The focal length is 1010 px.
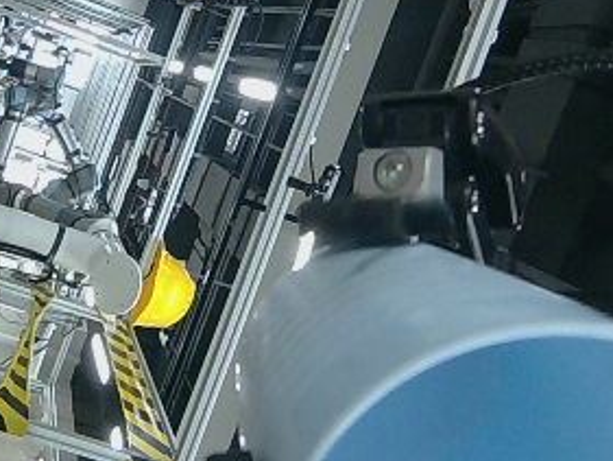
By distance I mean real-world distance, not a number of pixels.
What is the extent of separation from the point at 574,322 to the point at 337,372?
0.03 metres

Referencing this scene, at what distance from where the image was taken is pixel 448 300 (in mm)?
153

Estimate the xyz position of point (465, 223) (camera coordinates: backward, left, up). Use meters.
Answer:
(-0.251, -0.038, 0.002)

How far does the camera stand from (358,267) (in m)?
0.19

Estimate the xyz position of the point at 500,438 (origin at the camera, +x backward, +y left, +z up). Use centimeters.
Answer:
(-21.1, -3.8, -4.1)

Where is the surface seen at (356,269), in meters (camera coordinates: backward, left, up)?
(-0.191, -0.009, -0.007)

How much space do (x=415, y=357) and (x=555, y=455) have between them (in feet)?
0.25

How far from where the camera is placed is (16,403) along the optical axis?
2118 mm

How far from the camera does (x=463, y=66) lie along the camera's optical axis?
1346 mm

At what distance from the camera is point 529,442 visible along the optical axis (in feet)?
0.68

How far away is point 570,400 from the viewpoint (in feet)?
0.64

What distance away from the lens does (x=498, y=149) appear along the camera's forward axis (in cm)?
26.4

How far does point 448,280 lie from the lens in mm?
166

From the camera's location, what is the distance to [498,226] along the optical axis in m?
0.27
